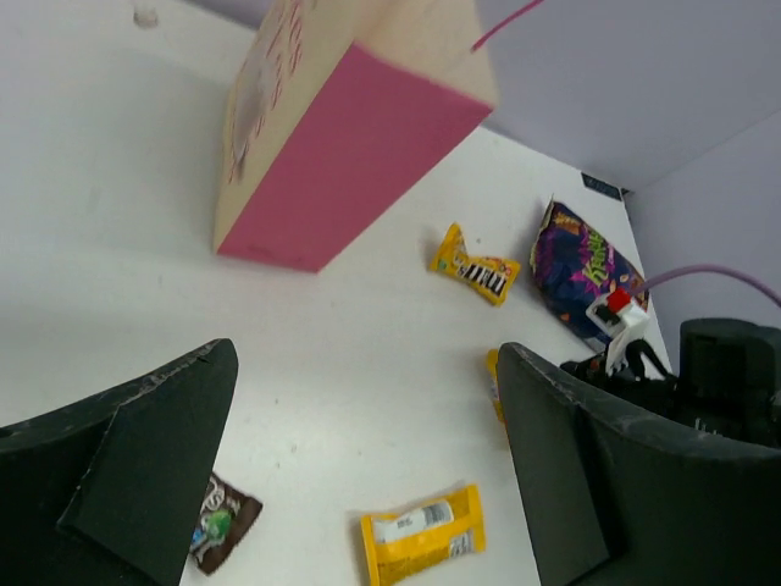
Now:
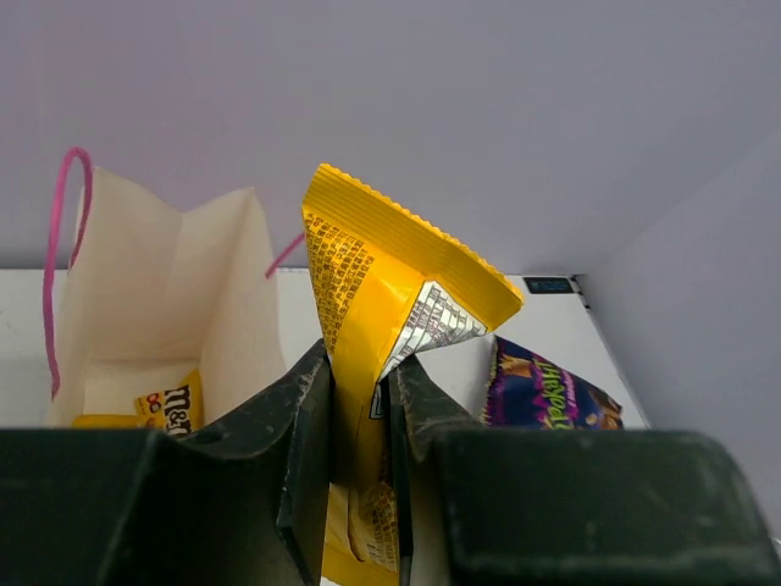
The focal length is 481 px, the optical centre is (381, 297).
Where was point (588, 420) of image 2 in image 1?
[622, 278]
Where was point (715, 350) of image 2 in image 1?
[740, 265]
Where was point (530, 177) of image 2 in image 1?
[628, 50]
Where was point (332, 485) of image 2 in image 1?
moved
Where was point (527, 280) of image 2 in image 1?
[584, 175]
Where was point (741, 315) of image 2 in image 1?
[774, 235]
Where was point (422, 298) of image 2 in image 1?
out of view
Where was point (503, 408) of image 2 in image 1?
[552, 249]
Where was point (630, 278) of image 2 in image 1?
[676, 198]
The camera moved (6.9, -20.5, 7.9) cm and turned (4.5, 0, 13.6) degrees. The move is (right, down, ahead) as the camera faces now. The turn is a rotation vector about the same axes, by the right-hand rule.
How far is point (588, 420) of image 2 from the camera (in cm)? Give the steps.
Match in image 1: (622, 278)
Lens distortion: small
With the camera's turn undone = (622, 278) rotated by (-4.5, 0, -13.6) degrees = (614, 260)
Shift in y = 260 - 420 = -160 px
Pixels from centre = 260 - 297 = -37 px
Depth = (focal length * move down - pixels from centre * move ahead) / shift = (481 * (-20.5) - (-37) * 7.9) / (-160) = (-9860.5 - (-292.3)) / (-160) = -9568.2 / (-160) = 59.8 cm
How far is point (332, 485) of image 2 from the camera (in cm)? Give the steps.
Match in image 1: it moved, so can't triangulate
Depth ~ 12.5 cm
